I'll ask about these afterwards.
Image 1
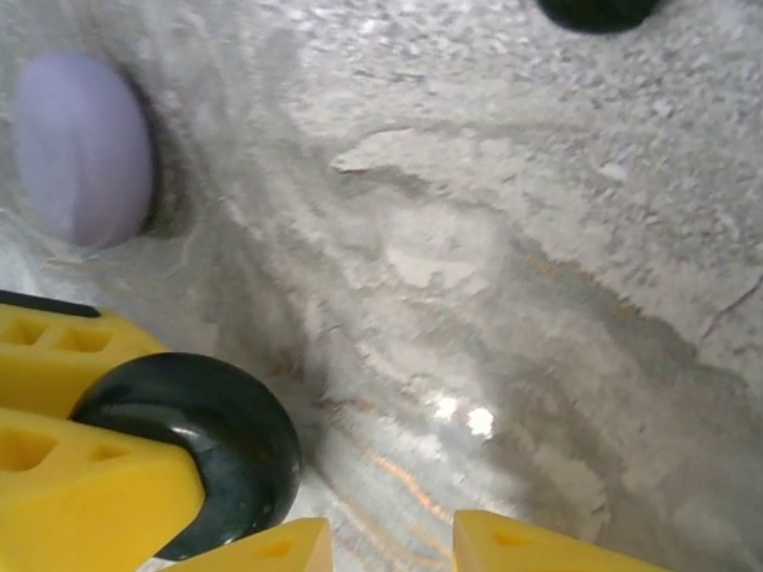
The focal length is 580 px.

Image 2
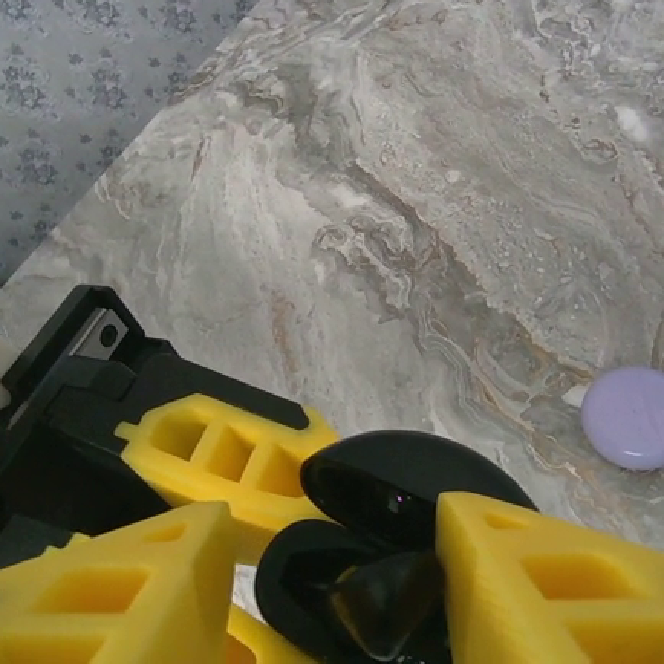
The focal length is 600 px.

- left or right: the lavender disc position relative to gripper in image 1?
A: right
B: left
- B
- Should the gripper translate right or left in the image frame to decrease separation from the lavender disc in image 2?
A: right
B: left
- A
